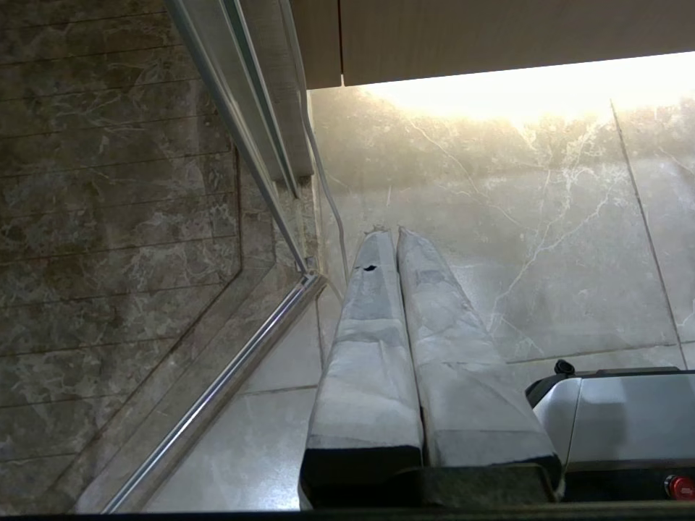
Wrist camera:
Estimate the camera's range to the spot at pixel (166,355).
Answer: 73.1 cm
Does the gap between the lens and the spot at pixel (479,293) exceed 100 cm? (Y/N)
Answer: N
Distance of the spot at pixel (242,409) from the lens?
Answer: 72.4 cm
From the spot at pixel (496,90), how far is the spot at pixel (166,355)?
Answer: 74.6 cm
